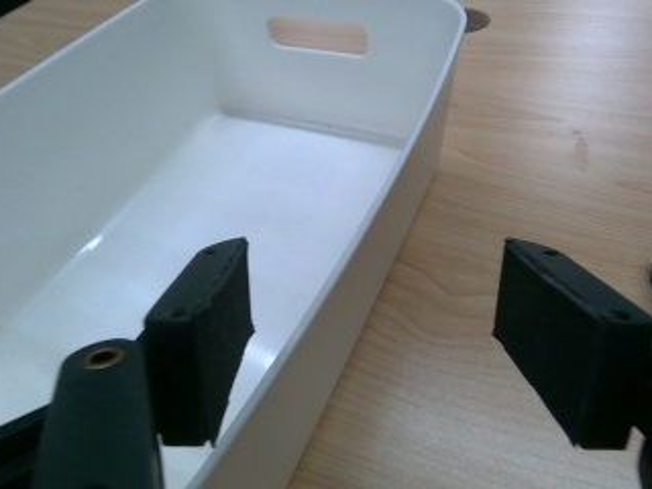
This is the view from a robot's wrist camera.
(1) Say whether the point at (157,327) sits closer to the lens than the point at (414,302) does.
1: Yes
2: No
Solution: 1
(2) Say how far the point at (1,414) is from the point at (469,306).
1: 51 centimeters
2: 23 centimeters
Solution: 2
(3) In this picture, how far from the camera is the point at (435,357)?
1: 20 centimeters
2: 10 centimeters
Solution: 1
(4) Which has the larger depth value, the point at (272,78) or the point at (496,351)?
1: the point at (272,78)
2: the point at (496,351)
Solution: 1
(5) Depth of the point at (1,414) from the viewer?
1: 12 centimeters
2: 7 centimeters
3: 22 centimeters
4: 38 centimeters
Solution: 3
